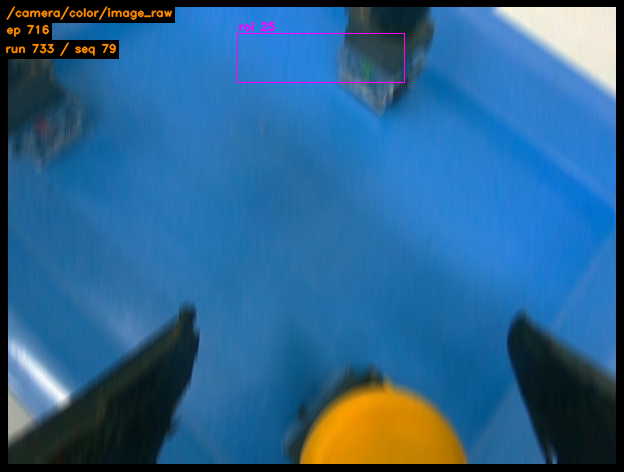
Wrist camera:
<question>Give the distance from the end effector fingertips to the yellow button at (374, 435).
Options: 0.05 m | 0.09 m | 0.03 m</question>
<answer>0.03 m</answer>
